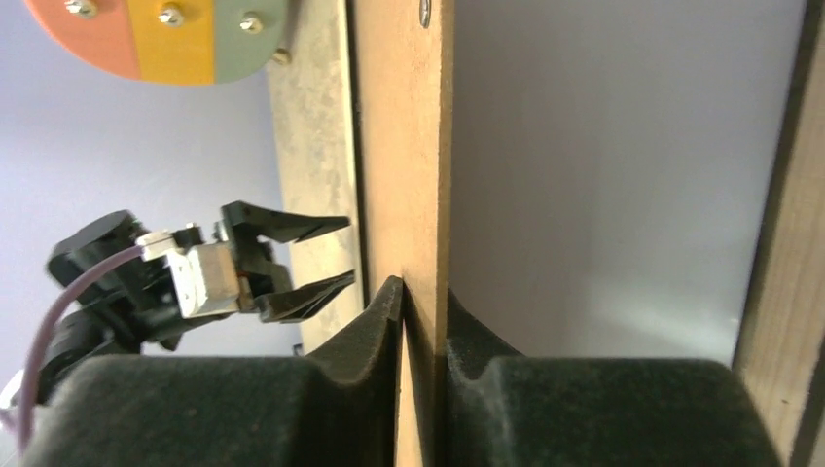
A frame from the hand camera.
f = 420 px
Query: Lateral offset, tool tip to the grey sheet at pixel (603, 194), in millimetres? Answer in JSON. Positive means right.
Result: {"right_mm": 79}
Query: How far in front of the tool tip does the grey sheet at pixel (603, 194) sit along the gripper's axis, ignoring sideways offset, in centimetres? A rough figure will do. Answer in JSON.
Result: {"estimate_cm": 5}
